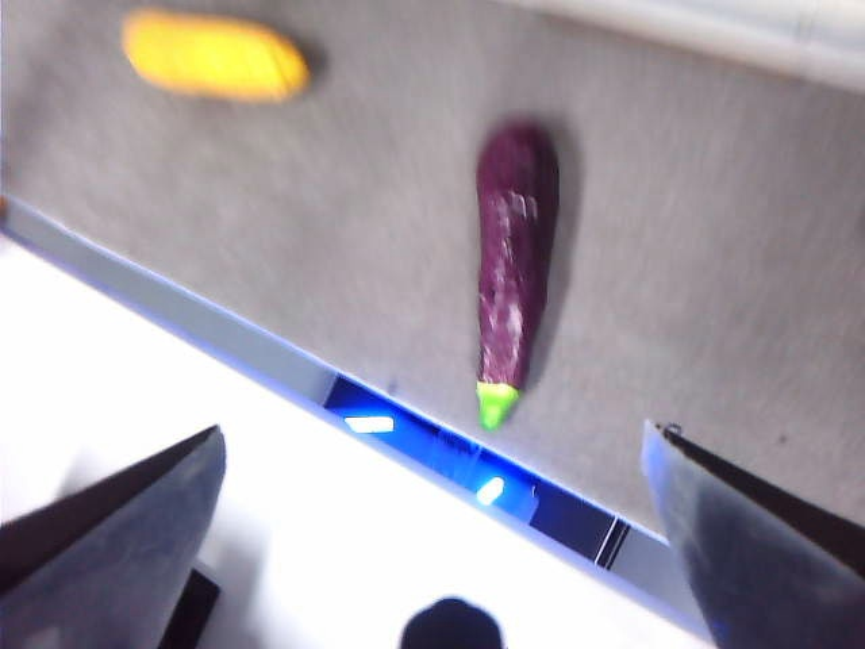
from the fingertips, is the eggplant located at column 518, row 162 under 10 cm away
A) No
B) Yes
A) No
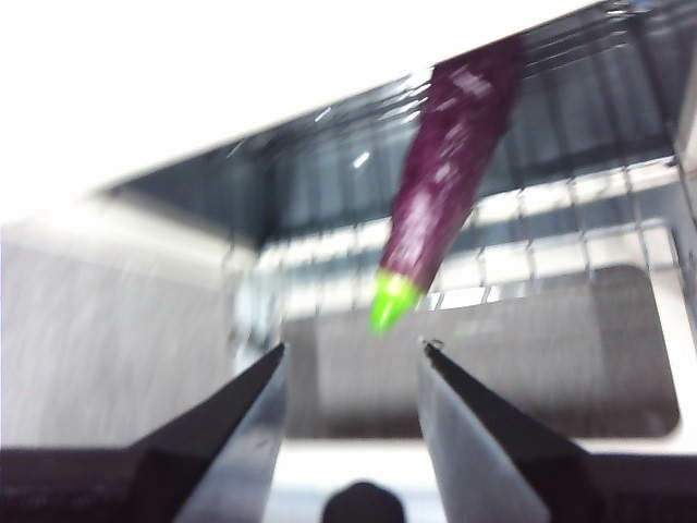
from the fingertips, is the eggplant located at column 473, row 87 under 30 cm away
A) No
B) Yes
B) Yes
